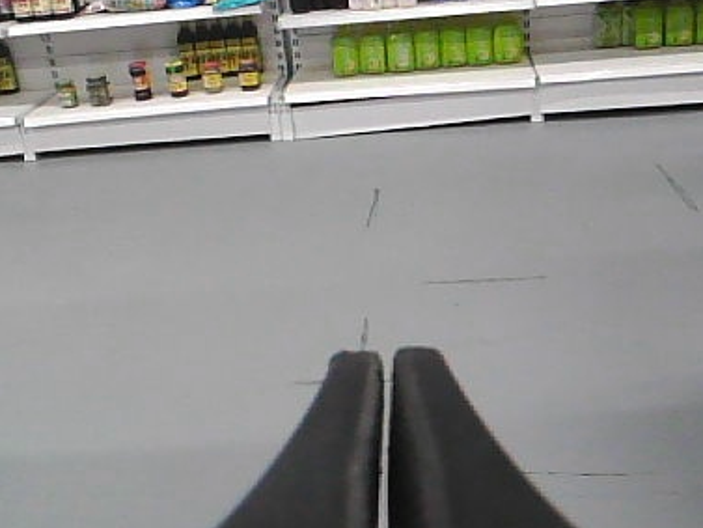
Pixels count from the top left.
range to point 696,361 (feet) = 5.8
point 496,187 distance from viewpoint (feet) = 8.7
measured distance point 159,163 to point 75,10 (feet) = 2.1
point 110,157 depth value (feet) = 10.6
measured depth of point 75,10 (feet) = 10.6
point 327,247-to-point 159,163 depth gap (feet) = 2.4
